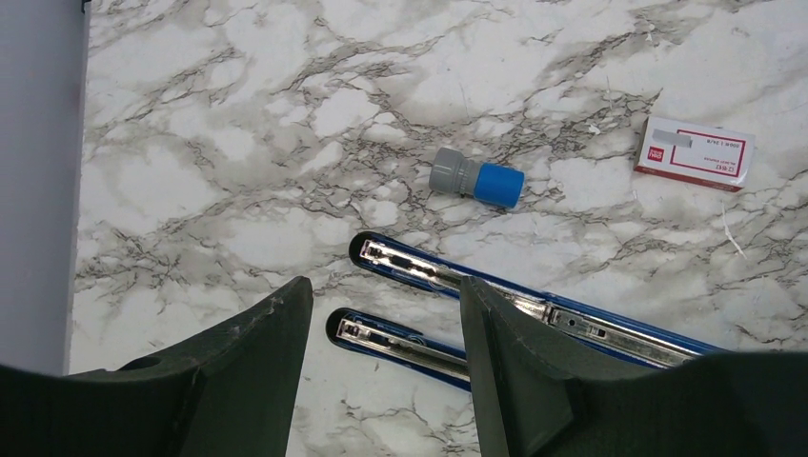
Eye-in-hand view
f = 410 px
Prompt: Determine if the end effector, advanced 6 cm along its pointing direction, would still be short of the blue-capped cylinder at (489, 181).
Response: yes

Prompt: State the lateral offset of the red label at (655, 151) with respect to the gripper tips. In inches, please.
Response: Around 7.2 in right.

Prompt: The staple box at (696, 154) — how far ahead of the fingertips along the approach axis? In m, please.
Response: About 0.141 m.

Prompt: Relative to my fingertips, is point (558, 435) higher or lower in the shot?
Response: Point (558, 435) is lower in the shot.

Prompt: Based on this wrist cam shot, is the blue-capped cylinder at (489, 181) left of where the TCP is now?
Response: no

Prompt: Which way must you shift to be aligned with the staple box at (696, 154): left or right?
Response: Right.

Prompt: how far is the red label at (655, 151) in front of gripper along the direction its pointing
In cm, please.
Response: Around 14.6 cm forward.

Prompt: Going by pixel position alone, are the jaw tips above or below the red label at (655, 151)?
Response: In the camera image, the jaw tips are below the red label at (655, 151).

